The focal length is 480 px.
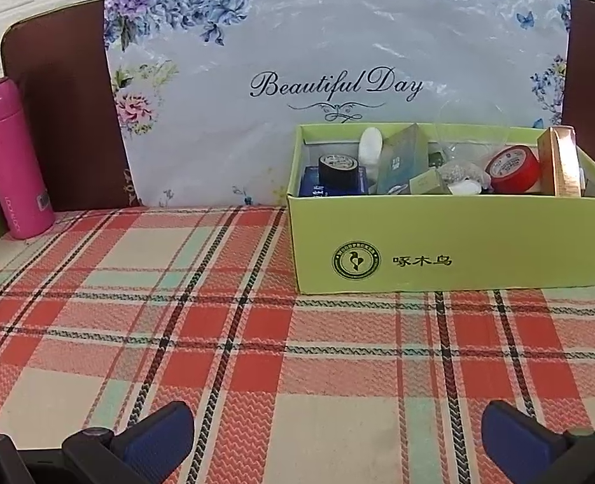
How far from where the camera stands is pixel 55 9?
45.1 cm

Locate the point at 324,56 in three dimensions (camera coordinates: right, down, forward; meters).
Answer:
(0.024, -0.185, 0.446)

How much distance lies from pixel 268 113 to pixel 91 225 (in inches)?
9.42

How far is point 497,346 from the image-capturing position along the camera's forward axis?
310mm

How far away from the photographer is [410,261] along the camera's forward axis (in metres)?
0.352

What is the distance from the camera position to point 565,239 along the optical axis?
0.330 m

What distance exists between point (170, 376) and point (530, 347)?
258 mm

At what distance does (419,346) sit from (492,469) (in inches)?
4.23

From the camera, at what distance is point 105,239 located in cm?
48.2

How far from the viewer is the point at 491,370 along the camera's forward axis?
0.292 m

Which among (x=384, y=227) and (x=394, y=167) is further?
(x=394, y=167)

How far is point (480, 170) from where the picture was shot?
14.47 inches

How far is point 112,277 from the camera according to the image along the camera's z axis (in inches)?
16.37

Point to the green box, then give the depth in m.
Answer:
(461, 241), 0.340 m

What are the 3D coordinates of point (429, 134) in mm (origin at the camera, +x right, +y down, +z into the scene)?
(130, -110, 452)

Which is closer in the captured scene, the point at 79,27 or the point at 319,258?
the point at 319,258

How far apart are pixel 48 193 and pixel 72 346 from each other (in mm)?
289

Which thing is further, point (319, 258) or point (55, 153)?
point (55, 153)
